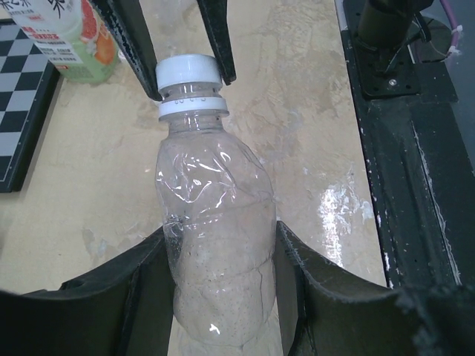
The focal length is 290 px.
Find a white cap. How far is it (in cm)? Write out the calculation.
Position in the image: (185, 68)
Endpoints: (156, 73), (218, 69)
Apparent span = sqrt((218 - 156)^2 + (73 - 69)^2) = 62 px
Real span ≈ 2.6 cm
Depth = focal length * real span / apparent span = 290 * 2.6 / 62 = 12.2 cm
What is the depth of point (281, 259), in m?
0.10
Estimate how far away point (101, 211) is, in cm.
34.9
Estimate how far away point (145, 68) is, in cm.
11.9
